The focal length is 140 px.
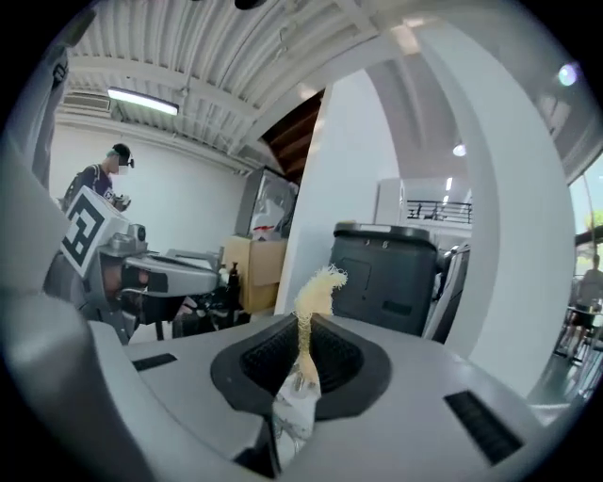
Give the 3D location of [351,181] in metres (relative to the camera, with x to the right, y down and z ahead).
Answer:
(0.451, -0.587, 1.245)

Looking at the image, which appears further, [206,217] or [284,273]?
[206,217]

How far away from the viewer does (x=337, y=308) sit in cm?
68.8

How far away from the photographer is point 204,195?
269.4cm

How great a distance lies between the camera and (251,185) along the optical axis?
1829 millimetres

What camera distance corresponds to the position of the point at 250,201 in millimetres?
1738

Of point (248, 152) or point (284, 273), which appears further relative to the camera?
point (248, 152)

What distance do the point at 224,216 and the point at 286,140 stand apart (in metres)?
2.156

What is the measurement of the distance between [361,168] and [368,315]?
1428 mm

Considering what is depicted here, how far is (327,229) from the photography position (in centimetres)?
105.0

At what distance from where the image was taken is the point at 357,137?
127.3 cm

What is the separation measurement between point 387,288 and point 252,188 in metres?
1.843

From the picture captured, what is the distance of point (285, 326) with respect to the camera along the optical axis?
0.298 feet

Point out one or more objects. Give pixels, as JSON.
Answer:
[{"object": "thin yellowish sponge", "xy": [317, 290]}]

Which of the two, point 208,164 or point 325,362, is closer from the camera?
point 325,362

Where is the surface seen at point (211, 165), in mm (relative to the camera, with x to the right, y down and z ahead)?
(-2146, -1807, 2700)

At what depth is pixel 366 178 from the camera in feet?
4.850

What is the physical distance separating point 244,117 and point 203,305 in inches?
100.89
